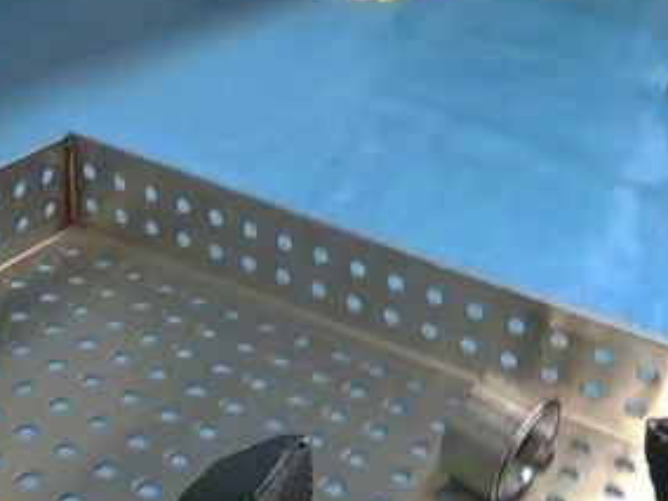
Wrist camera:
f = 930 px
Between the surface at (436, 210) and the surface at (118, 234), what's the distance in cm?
15.5 cm.

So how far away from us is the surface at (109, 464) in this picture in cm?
27.4 cm.

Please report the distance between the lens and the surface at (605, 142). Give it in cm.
55.5 cm.

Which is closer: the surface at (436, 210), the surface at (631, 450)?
The surface at (631, 450).

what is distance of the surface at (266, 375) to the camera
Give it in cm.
31.8 cm.

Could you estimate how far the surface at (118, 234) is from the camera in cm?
38.0 cm.

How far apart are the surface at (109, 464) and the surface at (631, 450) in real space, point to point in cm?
16.5 cm.

